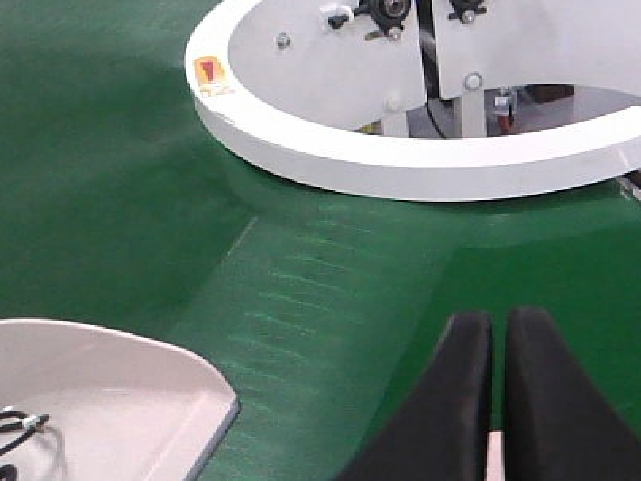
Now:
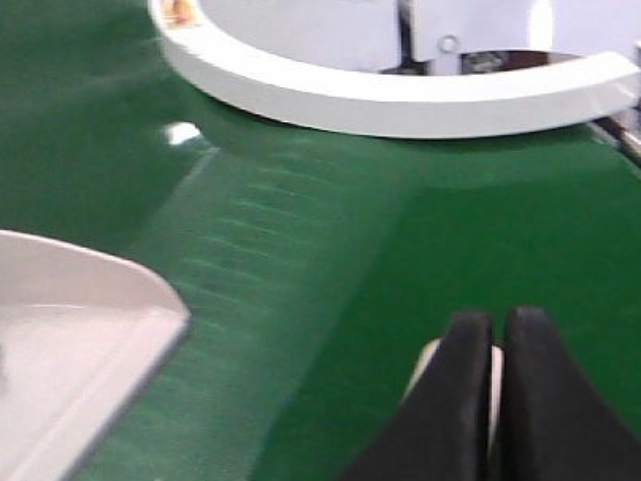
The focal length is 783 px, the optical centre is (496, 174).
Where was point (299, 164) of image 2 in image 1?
[335, 232]
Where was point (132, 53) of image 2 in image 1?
[169, 117]
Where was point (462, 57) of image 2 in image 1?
[487, 93]
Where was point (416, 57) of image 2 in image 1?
[443, 95]
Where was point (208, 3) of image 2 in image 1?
[240, 64]
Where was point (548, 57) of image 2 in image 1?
[574, 90]
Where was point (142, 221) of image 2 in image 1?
[188, 297]
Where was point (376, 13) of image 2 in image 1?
[402, 55]
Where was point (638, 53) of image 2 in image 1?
out of view
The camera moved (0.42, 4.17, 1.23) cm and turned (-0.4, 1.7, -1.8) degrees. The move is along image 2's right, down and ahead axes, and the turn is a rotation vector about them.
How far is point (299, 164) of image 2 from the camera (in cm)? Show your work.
Same point in image 1: (335, 232)
Lens distortion: small
With the camera's turn undone = (335, 232) rotated by (0.4, -1.7, 1.8) degrees = (309, 221)
Parallax in y = 221 − 164 = 57 px
Pixels from centre = 221 − 174 = 47 px
Depth = (focal length × move down − pixels from centre × move ahead) / parallax = (783 × 4.17 − 47 × 1.23) / 57 = (3265.11 − 57.81) / 57 = 3207.3 / 57 = 56.3 cm
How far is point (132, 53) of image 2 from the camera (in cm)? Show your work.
Same point in image 1: (169, 117)
Lens distortion: small
With the camera's turn undone = (169, 117) rotated by (0.4, -1.7, 1.8) degrees = (143, 100)
Parallax in y = 100 − 53 = 47 px
Pixels from centre = 100 − 174 = -74 px
Depth = (focal length × move down − pixels from centre × move ahead) / parallax = (783 × 4.17 − (-74) × 1.23) / 47 = (3265.11 − (-91.02)) / 47 = 3356.13 / 47 = 71.4 cm
